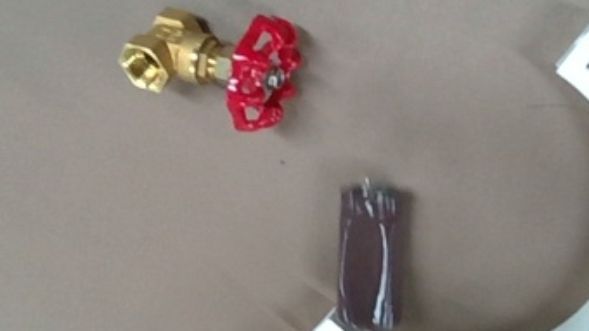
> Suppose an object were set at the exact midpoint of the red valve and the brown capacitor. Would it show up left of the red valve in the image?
no
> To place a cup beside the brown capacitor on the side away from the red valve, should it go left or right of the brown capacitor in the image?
right
